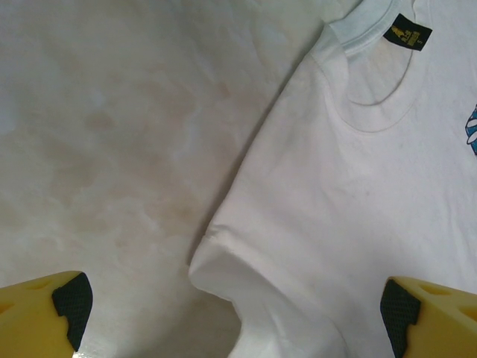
Input: Does the neck label fit in 1 cm of space side to side? True or false?
Output: False.
Input: Depth of the neck label from the viewer? No need to be exact. Reply in plain English.
Output: It's roughly 27 cm from the lens.
